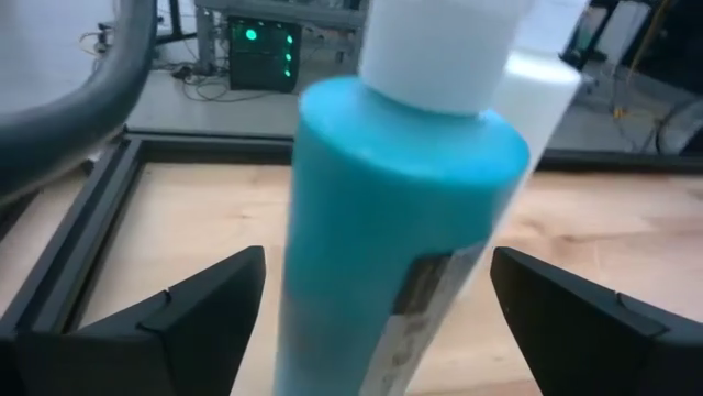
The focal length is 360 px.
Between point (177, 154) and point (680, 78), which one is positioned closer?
point (177, 154)

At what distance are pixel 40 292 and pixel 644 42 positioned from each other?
18.329 feet

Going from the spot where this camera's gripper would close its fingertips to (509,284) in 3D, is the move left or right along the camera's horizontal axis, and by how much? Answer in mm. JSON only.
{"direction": "right", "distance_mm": 33}

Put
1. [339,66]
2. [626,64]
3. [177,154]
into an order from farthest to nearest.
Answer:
[626,64] → [339,66] → [177,154]

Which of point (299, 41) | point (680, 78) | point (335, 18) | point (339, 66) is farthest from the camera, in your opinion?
point (680, 78)

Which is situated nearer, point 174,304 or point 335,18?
point 174,304

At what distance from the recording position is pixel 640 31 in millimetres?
4082

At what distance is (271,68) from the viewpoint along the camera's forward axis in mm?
2553

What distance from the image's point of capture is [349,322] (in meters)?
0.08

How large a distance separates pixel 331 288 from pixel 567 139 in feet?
10.61

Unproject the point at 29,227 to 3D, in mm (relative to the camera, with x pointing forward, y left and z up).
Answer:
(190, 175, -14)

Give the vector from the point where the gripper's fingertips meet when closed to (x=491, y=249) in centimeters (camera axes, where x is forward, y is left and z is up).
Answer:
(14.8, -9.0, -1.5)

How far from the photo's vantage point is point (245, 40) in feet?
7.91

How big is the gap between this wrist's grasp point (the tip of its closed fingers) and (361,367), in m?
0.03

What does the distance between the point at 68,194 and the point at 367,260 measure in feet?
0.75

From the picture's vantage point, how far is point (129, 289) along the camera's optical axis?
18.2 centimetres

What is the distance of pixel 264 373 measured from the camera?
160 mm

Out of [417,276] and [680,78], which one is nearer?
[417,276]

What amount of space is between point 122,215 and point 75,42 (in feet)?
10.96

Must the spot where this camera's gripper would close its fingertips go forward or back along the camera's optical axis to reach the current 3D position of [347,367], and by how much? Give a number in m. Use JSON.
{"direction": "back", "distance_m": 0.022}

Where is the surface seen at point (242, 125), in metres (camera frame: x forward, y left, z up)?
(2.179, 0.683, 0.463)

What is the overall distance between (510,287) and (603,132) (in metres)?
3.67

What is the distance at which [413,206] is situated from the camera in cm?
5.8

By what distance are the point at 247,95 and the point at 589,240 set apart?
2579 mm

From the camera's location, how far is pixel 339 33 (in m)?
3.23

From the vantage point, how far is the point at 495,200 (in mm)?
63

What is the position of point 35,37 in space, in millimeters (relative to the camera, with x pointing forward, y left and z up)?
(2578, 2322, 1193)
